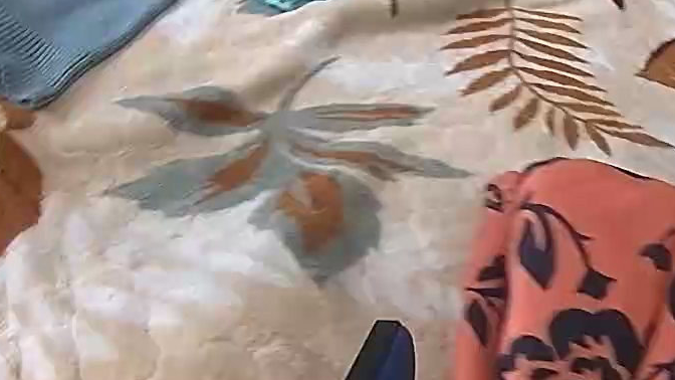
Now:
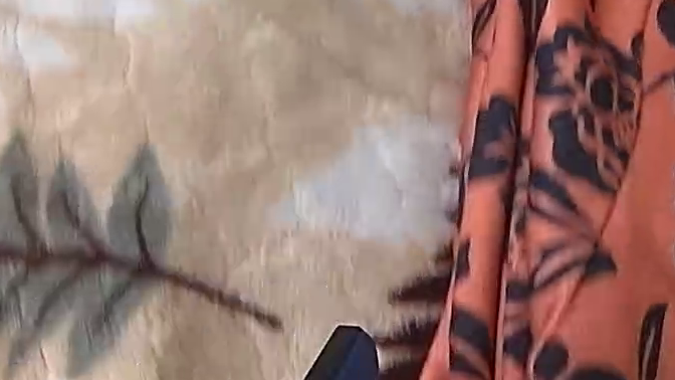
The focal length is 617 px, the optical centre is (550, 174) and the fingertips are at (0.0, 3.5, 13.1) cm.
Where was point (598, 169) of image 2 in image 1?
out of view
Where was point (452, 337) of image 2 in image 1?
out of view
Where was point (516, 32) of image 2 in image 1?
[472, 352]
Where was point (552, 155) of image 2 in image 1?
out of view
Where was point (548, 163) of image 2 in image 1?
out of view
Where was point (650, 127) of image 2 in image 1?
out of view
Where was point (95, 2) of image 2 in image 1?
[134, 307]
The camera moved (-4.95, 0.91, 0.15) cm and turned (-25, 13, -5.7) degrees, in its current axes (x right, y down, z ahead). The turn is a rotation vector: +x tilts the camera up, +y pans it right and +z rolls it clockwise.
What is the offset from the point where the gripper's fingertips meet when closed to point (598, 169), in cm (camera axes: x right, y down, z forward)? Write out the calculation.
Match in image 1: out of view, so can't triangulate
Depth ≈ 16.4 cm
Right of the camera = (x - centre x) * depth / focal length = (598 - 550) * 16.4 / 617 = 1.3 cm
Down from the camera = (y - centre y) * depth / focal length = (169 - 174) * 16.4 / 617 = -0.1 cm
From the fingertips = (right, down, depth) - fingertips = (1.3, -0.1, 16.4) - (0.0, 3.5, 13.1) = (1.3, -3.6, 3.3) cm
Between the fingers? no
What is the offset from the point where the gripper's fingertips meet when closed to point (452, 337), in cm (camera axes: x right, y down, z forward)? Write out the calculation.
Match in image 1: out of view, so can't triangulate
Depth ≈ 14.6 cm
Right of the camera ≈ -2.4 cm
Down from the camera ≈ 4.0 cm
From the fingertips = (right, down, depth) - fingertips = (-2.4, 4.0, 14.6) - (0.0, 3.5, 13.1) = (-2.4, 0.5, 1.5) cm
Between the fingers? maybe
